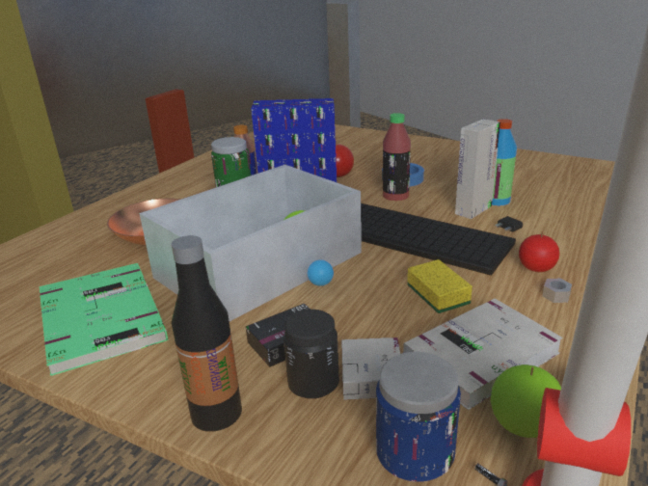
Depth reading at the spot at (542, 381)?
60.1 cm.
Tell me the distance from the viewpoint to the box seen at (365, 364).
Estimated at 70.8 cm.
What's the as-the-crow-flies distance from the spot at (16, 11) to the box seen at (365, 364)?
Around 164.6 cm.
The ball seen at (320, 273) is how far from the camera?
The camera is 90.5 cm from the ball seen at (320, 273).
Estimate depth: the nut seen at (556, 290).
Depth: 84.8 cm.
